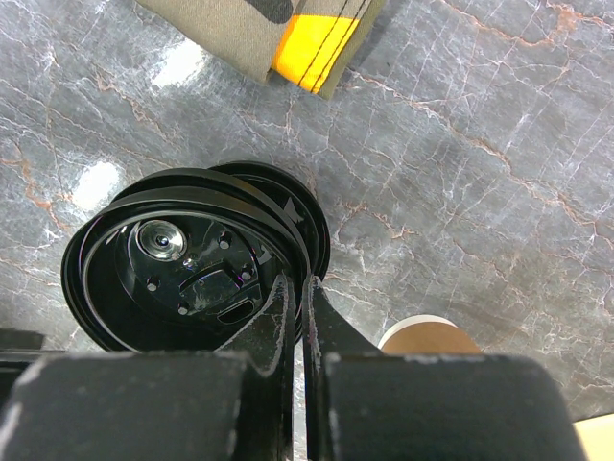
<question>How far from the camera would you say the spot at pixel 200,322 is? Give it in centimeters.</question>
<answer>16.5 centimeters</answer>
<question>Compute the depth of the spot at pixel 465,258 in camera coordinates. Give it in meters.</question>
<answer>0.234 meters</answer>
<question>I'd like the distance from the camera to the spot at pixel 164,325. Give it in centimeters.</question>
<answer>16.1 centimeters</answer>
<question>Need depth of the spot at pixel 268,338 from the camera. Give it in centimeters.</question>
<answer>8.7 centimeters</answer>
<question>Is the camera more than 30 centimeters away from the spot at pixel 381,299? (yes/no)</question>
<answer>No</answer>
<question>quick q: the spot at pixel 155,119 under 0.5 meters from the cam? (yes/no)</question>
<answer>Yes</answer>
